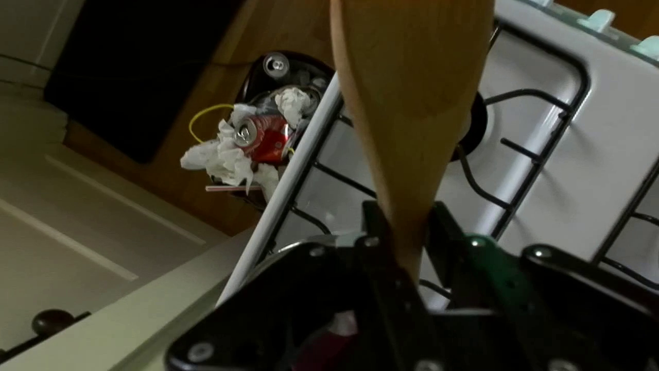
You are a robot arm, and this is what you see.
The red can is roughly 97mm across.
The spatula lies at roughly 124mm from the camera.
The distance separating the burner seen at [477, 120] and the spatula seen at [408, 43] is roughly 343mm.
